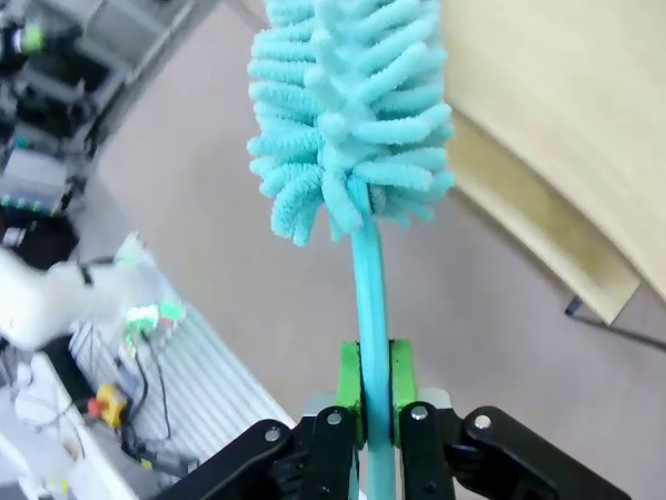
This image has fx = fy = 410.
nearest to cam (the spot at (197, 479)|the spot at (647, 67)) = spot at (197, 479)
3D dist the spot at (654, 415) to the spot at (51, 461) (meters) = 1.03
camera range to the spot at (51, 461) (meters) = 0.59
sensor-to-spot at (654, 415) distance (meters) = 0.37
